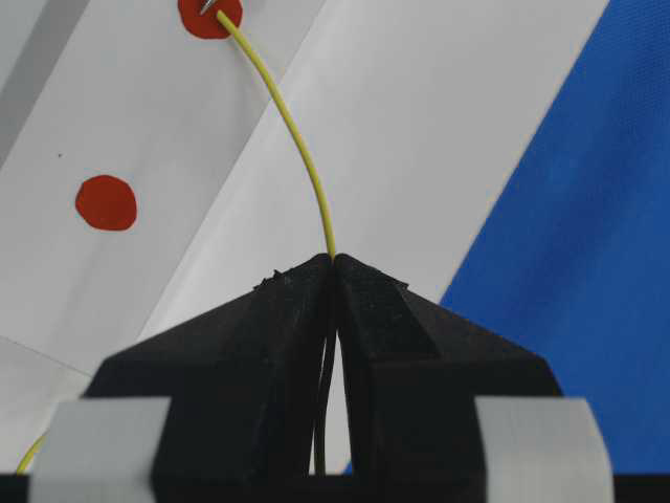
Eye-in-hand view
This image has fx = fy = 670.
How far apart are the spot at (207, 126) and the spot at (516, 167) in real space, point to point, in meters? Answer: around 0.110 m
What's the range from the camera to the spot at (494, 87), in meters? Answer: around 0.224 m
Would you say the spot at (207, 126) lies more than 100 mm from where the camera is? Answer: yes
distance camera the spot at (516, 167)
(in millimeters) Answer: around 233 mm
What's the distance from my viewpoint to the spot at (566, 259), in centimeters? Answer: around 24.4 cm
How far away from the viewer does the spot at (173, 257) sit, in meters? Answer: around 0.194 m
